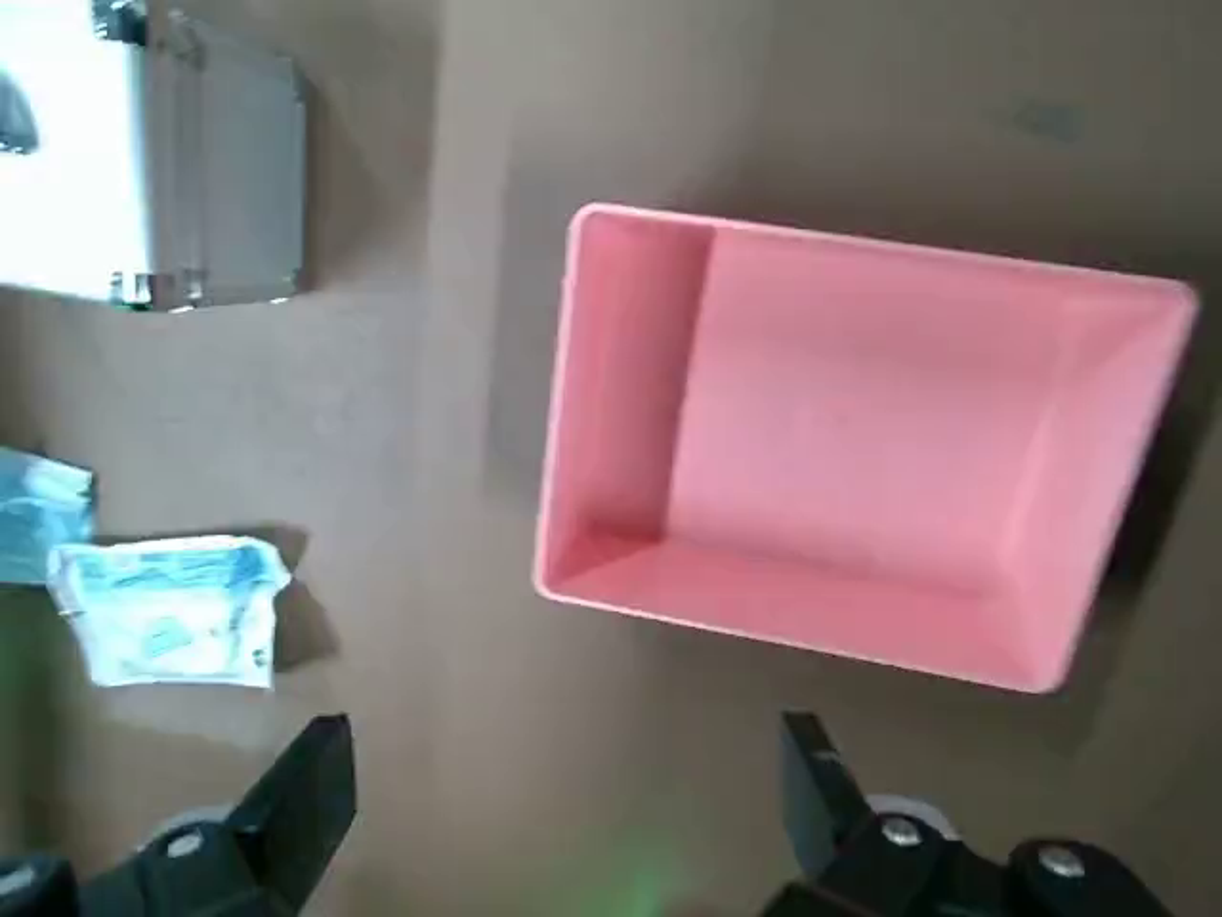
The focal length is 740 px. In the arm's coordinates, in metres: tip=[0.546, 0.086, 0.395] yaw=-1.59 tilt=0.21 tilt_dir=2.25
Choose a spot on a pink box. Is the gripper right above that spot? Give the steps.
Pink box: pixel (833, 444)
Spot straight below the gripper: (691, 404)
Error right in the image ≈ 0.098 m
Error up in the image ≈ -0.026 m
Image right, in the arm's axes = (cos(yaw), sin(yaw)) = (cos(-1.59), sin(-1.59)) = (-0.019, -1.000)
Image up, in the arm's axes = (-sin(yaw), cos(yaw)) = (1.000, -0.019)
Move = error right × image right + error up × image up = 0.098 × (-0.019, -1.000) + (-0.026) × (1.000, -0.019) = (-0.028, -0.098) m
Target = tip + move = (0.546, 0.086) + (-0.028, -0.098) = (0.518, -0.012) m
Distance to move = √((-0.028)² + (-0.098)²) = 0.102 m
Lined up (within 0.02 m)? 0.102 ≥ 0.02, so no
